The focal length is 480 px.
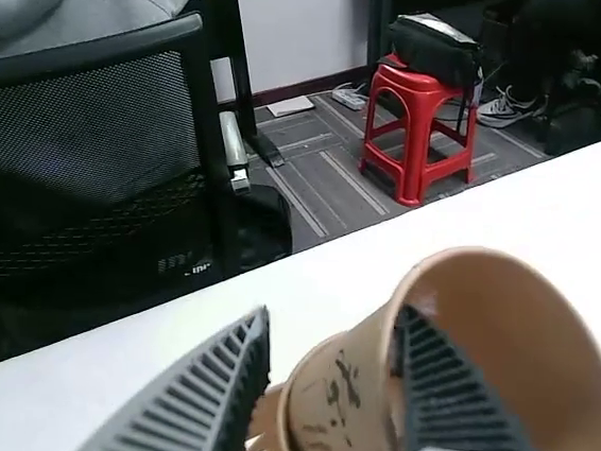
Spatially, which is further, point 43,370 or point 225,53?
point 225,53

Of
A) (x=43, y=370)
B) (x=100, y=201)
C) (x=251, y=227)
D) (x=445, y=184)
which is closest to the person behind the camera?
(x=43, y=370)

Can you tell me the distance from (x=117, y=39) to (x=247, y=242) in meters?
0.479

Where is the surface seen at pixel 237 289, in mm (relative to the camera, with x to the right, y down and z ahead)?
(-62, 62, 469)

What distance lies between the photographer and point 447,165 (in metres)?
1.851

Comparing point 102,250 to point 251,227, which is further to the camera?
point 251,227

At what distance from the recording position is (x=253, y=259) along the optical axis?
2.960 ft

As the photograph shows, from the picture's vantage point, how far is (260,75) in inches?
96.08

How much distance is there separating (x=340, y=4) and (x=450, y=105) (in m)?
0.796

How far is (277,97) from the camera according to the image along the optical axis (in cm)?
254.6

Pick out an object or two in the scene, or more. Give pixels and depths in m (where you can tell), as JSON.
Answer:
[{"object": "black mesh chair", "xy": [84, 163]}, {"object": "red stool", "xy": [418, 132], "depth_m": 1.692}, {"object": "paper cups", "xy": [509, 365]}]

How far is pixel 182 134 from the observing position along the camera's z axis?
695 millimetres

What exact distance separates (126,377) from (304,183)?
5.199 feet

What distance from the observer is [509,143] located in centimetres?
212.7

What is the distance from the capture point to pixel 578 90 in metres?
2.144

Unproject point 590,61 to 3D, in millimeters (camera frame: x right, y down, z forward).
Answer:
(1234, -700, 2053)

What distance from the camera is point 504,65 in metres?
2.254

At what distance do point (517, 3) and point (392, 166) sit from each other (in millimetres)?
1220
